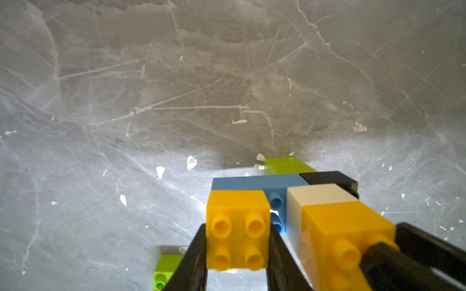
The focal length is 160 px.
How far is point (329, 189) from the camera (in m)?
0.093
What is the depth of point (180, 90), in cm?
14.0
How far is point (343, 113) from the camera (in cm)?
15.7
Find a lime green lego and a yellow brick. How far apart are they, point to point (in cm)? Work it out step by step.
Lime green lego: at (169, 261), depth ≈ 16.0 cm
Yellow brick: at (238, 210), depth ≈ 7.9 cm
Gap in the image plane ≈ 10.3 cm
Depth gap = 16.0 - 7.9 = 8.1 cm
Distance = √(gap in the image plane² + depth gap²) = √(10.3² + 8.1²) = 13.1 cm
